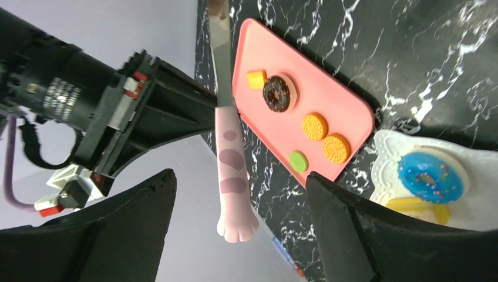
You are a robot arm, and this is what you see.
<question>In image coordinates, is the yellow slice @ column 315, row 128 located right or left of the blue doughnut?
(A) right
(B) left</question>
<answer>(B) left</answer>
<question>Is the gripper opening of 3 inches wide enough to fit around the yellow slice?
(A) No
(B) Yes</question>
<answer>(B) Yes</answer>
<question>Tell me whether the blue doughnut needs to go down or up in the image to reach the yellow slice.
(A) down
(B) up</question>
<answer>(B) up</answer>
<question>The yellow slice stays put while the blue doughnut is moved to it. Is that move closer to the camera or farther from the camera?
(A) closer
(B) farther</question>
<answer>(B) farther</answer>
